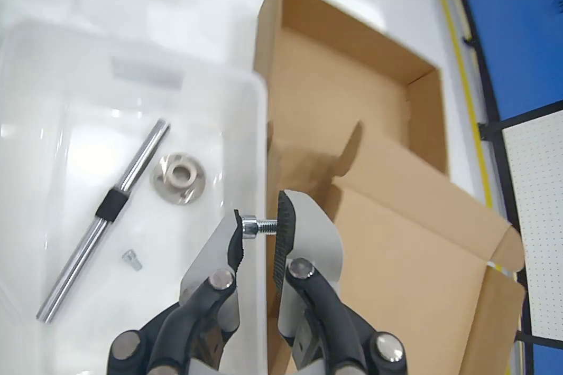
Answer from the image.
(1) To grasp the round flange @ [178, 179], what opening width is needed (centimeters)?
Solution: The round flange @ [178, 179]: about 5.5 cm.
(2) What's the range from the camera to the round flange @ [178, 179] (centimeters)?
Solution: About 27.6 cm.
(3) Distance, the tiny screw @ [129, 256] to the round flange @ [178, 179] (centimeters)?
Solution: It comes to 9.3 cm.
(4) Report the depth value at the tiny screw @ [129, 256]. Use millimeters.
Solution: 260 mm from the camera.
